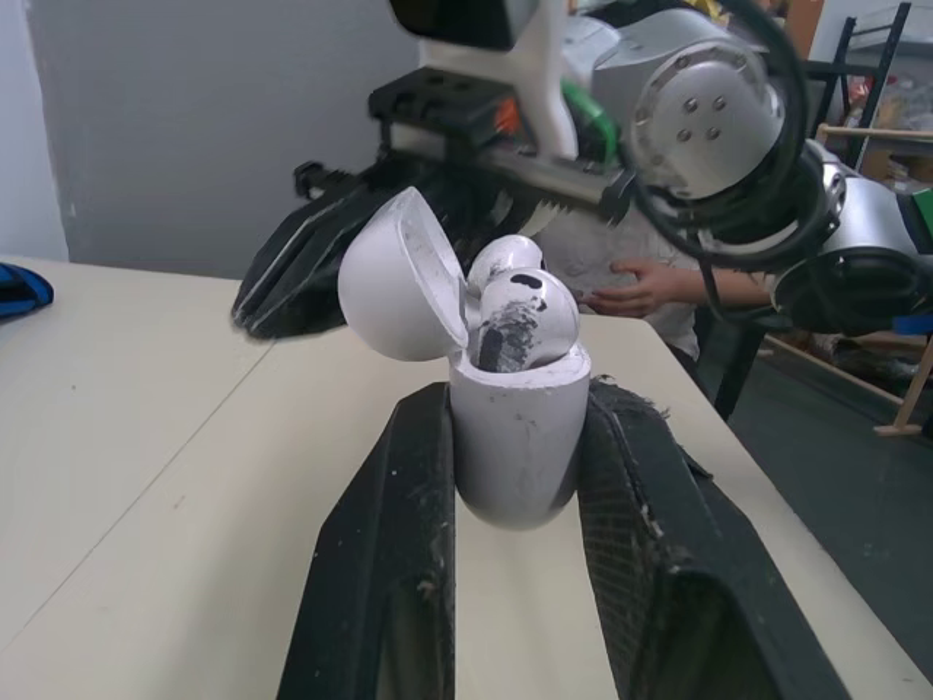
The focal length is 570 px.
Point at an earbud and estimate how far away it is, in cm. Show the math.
Pixel: (529, 317)
Endpoints: (524, 269), (524, 369)
Apparent size = 369 - 269 = 100 px
Real size ≈ 1.5 cm
Distance from the camera = focal length × real size / apparent size = 570 × 1.5 / 100 = 8.6 cm
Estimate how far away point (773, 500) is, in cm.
34.9
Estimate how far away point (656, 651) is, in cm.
6.2
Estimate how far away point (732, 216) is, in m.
0.24
